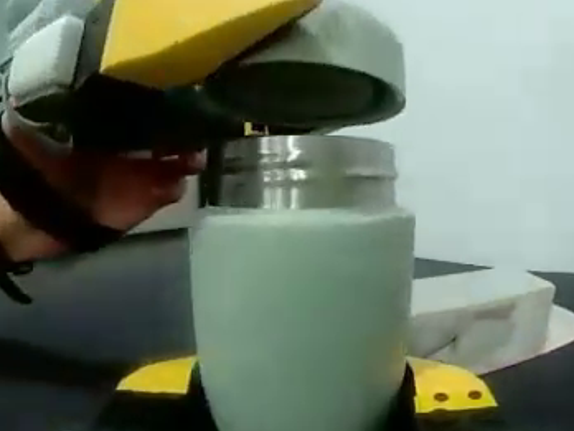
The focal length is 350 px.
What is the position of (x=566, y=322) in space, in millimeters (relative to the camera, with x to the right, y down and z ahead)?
(276, 112, 253)

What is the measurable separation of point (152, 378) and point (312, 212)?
7.0cm

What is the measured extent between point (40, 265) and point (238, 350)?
0.706 metres

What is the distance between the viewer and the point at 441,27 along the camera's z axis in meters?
0.526

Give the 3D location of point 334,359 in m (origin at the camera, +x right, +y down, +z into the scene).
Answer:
(0.010, 0.031, 0.070)

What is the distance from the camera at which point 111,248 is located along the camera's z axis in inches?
30.16

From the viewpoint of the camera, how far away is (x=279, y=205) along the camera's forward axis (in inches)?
2.80

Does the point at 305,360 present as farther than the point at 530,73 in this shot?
No

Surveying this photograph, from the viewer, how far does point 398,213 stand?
74 millimetres

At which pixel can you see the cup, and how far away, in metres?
(301, 350), 0.069 metres

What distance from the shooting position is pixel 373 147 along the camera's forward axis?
0.239 feet

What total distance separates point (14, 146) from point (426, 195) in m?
0.608

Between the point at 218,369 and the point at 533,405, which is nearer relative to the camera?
the point at 218,369

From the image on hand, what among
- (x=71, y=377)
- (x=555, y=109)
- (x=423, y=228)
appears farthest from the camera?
(x=423, y=228)

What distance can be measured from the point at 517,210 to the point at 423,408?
538mm

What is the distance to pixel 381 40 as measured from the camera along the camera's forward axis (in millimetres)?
72

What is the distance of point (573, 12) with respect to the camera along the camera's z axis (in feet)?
1.154

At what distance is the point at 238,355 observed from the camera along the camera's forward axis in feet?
0.241
